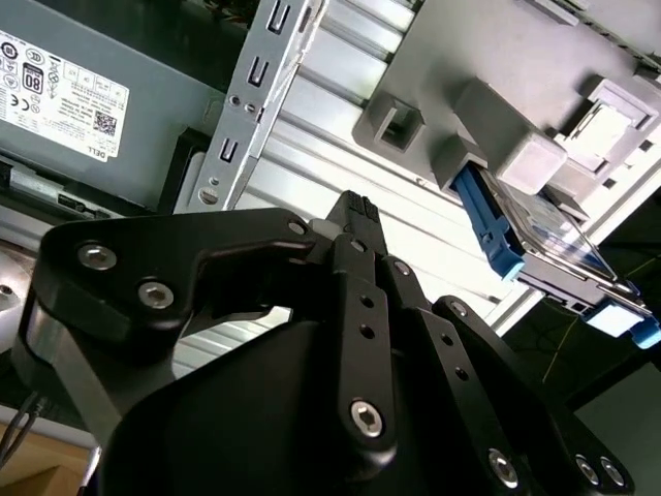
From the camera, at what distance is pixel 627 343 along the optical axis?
5.118 feet

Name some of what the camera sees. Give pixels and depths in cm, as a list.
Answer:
- disk (538,243): 24.4 cm
- grey plastic fixture (486,61): 31.2 cm

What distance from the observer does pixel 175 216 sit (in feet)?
0.307

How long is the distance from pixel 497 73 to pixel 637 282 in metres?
1.470

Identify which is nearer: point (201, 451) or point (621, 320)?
point (201, 451)

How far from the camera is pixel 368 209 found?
15.7 centimetres

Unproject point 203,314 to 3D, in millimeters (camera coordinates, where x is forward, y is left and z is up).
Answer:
(97, 30, -16)

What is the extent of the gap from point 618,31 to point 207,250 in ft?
1.134

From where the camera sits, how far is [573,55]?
0.304m

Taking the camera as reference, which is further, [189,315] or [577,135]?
[577,135]

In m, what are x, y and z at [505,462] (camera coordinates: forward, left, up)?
(0.068, -0.030, -0.036)

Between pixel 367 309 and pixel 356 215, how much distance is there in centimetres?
6.0

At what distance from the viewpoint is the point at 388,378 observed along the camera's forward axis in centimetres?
7.5

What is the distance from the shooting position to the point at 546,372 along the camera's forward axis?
167.2 cm

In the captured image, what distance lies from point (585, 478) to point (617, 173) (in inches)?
14.61

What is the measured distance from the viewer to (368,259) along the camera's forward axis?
0.119 metres

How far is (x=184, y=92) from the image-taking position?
18.6 cm

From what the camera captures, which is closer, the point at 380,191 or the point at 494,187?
the point at 494,187
